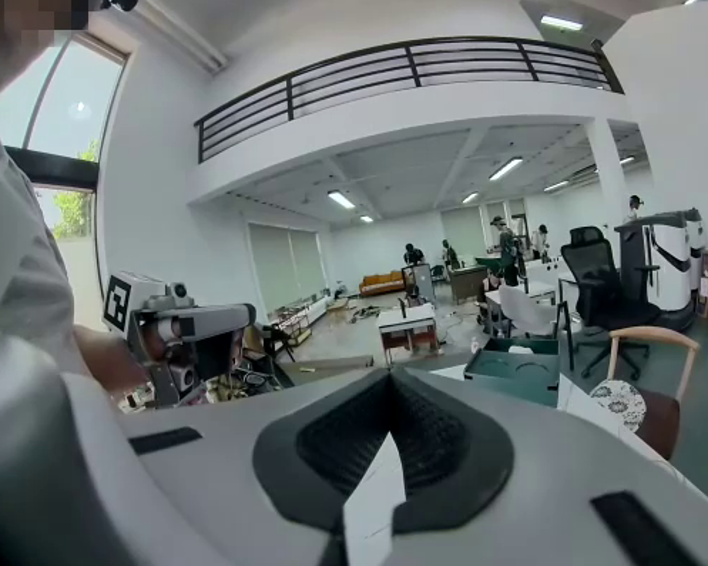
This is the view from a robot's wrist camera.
i need the depth for the surface at (510, 191)
I need it in feet.
14.5 ft
Which is closer to where the photo was taken from, the surface at (415, 188) or the box at (512, 372)?
The box at (512, 372)
how far away is the surface at (265, 260) from the camera in this shot
I need it in feet.
13.9 ft
